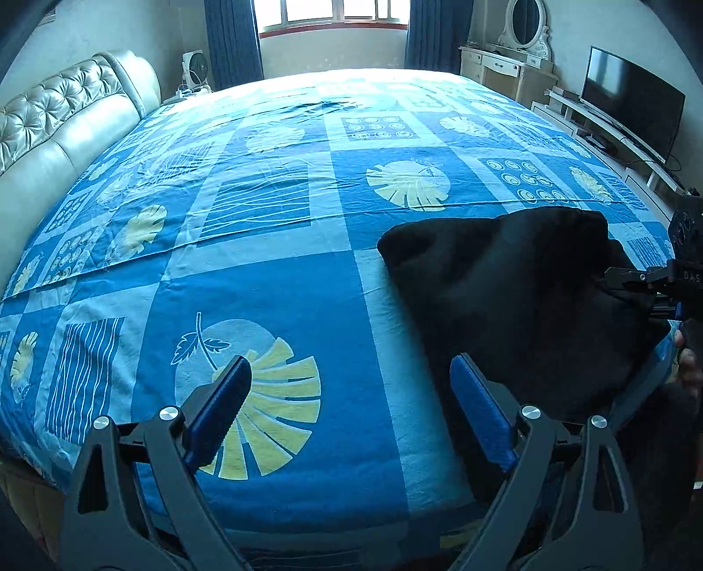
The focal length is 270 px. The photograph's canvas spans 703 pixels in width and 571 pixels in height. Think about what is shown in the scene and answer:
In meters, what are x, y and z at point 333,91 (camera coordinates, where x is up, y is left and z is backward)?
(0.671, 0.061, -0.769)

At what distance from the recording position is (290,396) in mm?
182

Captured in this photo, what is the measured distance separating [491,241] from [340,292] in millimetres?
146

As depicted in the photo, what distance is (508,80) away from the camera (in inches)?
62.29

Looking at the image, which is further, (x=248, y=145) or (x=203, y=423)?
(x=248, y=145)

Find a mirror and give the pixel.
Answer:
(527, 22)

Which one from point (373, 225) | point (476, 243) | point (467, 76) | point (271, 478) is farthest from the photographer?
point (467, 76)

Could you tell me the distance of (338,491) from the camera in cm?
13.8

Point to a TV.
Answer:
[628,105]

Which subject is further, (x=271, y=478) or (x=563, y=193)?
(x=563, y=193)

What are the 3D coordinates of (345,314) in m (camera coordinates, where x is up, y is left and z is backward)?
(-0.026, 0.005, -0.225)

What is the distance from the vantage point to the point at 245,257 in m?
0.27

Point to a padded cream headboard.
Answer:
(57, 131)

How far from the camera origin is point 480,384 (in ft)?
0.30

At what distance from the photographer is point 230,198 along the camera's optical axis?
351mm

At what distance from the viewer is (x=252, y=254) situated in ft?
0.89

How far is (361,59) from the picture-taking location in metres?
2.19

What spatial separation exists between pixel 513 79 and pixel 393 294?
257.8cm

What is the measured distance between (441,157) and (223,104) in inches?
36.19

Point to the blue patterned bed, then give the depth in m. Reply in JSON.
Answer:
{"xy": [273, 289], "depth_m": 0.243}

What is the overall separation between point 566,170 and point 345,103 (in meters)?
0.60
